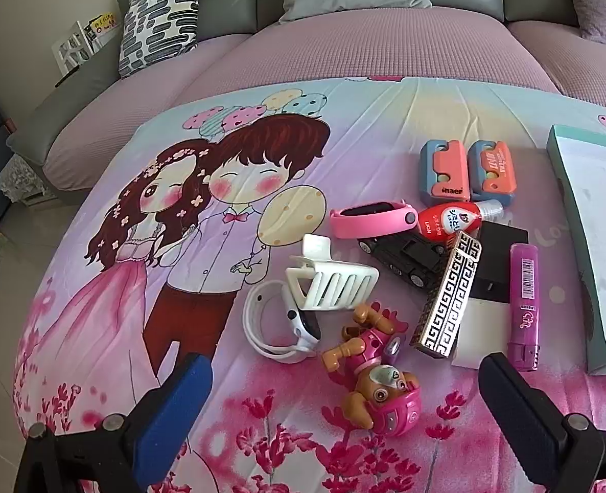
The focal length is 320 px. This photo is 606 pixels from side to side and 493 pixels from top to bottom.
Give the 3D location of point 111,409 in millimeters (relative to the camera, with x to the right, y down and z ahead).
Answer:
(-171, 134, 207)

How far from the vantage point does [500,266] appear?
0.561 ft

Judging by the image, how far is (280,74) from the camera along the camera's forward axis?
49.8 cm

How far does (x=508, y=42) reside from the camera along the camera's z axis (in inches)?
16.80

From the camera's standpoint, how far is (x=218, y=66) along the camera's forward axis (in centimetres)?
61.9

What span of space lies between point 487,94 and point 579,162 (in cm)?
15.0

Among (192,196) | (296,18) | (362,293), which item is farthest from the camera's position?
(296,18)

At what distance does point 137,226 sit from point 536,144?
446 millimetres

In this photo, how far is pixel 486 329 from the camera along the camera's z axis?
0.509ft

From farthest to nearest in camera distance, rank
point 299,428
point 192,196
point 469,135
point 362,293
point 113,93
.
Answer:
point 113,93 → point 192,196 → point 469,135 → point 362,293 → point 299,428

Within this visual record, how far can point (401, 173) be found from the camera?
26.7 centimetres

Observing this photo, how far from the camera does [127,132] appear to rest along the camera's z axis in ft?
2.20

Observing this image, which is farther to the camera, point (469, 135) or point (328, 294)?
point (469, 135)

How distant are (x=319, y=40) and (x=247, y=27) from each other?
21.12 inches

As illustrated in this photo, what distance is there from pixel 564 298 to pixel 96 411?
0.39 metres

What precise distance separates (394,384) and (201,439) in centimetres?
13.8

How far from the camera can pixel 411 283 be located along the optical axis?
0.669 feet

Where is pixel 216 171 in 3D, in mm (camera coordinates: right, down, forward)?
(-98, -85, 337)

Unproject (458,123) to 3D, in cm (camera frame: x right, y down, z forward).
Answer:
(16.2, -13.5, 28.8)

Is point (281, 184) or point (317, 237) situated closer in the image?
point (317, 237)

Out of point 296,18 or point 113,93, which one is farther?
point 113,93

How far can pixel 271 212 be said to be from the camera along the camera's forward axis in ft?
0.94

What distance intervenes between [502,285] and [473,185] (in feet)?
0.32
